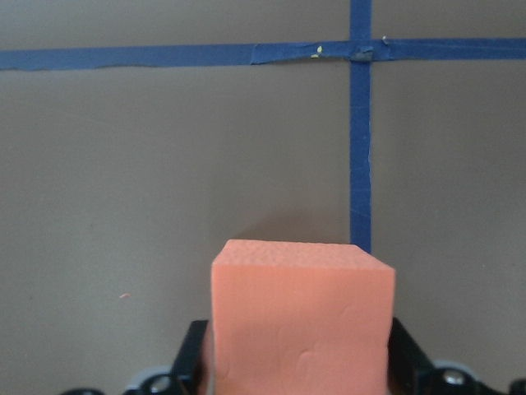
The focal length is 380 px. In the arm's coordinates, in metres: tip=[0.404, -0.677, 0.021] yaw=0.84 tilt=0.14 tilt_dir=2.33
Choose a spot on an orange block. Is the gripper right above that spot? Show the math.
Orange block: at (302, 316)
Going straight down, the gripper lands at: (293, 336)
Gap right in the image ≈ 0.000 m
Gap up in the image ≈ 0.020 m
Image right, in the arm's axes = (cos(yaw), sin(yaw)) = (cos(0.84), sin(0.84)) = (0.667, 0.745)
Image up, in the arm's axes = (-sin(yaw), cos(yaw)) = (-0.745, 0.667)
Move = gap right × image right + gap up × image up = 0.000 × (0.667, 0.745) + 0.020 × (-0.745, 0.667) = (-0.015, 0.013) m
New position = tip + move = (0.404, -0.677) + (-0.015, 0.013) = (0.389, -0.664) m
Distance to move = √((-0.015)² + 0.013²) = 0.01985 m
Lined up (within 0.02 m)? 0.01985 < 0.02, so yes
